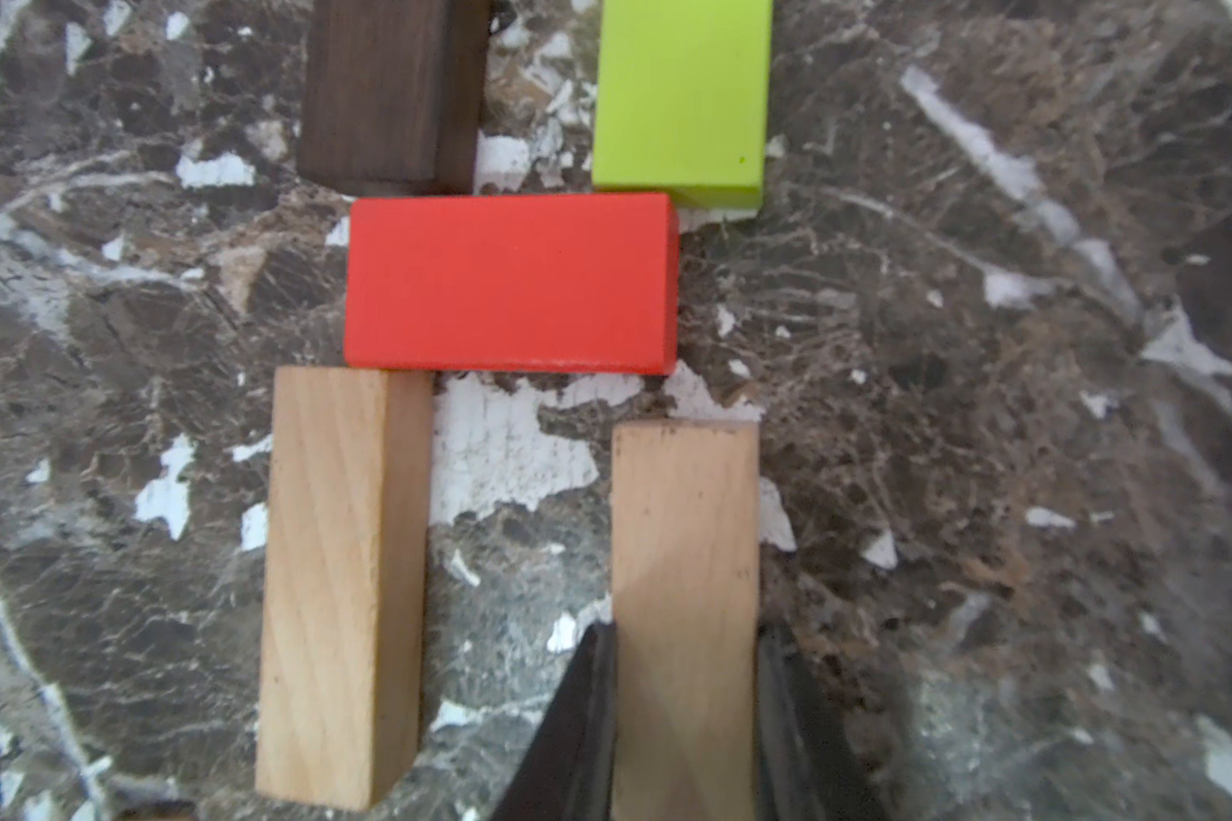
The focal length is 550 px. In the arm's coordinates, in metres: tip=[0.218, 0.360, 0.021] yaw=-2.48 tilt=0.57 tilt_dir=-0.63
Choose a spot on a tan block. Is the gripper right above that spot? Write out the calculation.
Tan block: pixel (344, 581)
Spot straight below the gripper: (686, 655)
Offset right in the image ≈ -0.063 m
Offset up in the image ≈ 0.010 m
Image right, in the arm's axes = (cos(yaw), sin(yaw)) = (cos(-2.48), sin(-2.48)) = (-0.789, -0.614)
Image up, in the arm's axes = (-sin(yaw), cos(yaw)) = (0.614, -0.789)
Move = offset right × image right + offset up × image up = -0.063 × (-0.789, -0.614) + 0.010 × (0.614, -0.789) = (0.056, 0.031) m
New position = tip + move = (0.218, 0.360) + (0.056, 0.031) = (0.274, 0.391) m
Distance to move = √(0.056² + 0.031²) = 0.064 m
Lined up (within 0.02 m)? 0.064 ≥ 0.02, so no
